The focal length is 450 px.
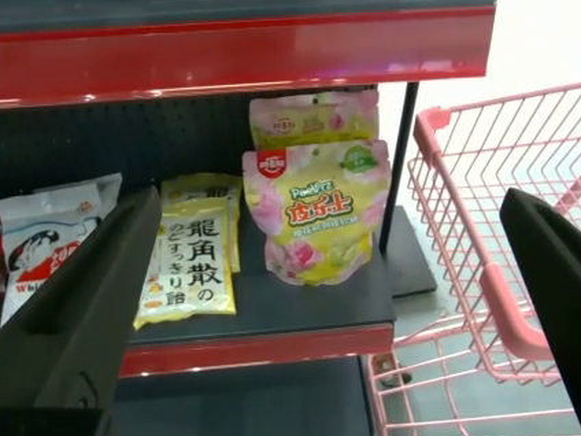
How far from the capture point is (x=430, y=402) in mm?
984

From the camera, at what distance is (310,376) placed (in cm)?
92.3

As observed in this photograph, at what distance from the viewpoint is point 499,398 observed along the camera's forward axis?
986mm

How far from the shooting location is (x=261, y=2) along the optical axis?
9.91 inches

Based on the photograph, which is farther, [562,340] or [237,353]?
[237,353]

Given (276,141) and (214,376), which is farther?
(214,376)

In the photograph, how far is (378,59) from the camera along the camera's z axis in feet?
0.86

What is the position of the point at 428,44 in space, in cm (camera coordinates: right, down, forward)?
(8.0, -10.1, 26.0)

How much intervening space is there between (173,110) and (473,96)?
1.55 meters

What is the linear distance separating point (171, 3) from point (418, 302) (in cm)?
105.4

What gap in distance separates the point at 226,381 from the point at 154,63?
31.25 inches

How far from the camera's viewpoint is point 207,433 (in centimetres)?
86.5

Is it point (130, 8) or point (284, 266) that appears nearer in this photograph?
point (130, 8)

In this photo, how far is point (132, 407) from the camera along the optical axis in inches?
35.33

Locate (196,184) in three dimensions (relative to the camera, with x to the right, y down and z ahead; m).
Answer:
(-0.149, -0.053, 0.715)

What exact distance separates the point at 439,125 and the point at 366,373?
59.1cm

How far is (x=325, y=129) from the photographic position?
0.59 meters

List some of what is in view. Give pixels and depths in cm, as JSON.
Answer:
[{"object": "green-pink pouch", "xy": [317, 206], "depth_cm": 53.0}, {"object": "pink cart", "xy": [520, 331], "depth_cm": 33.1}]
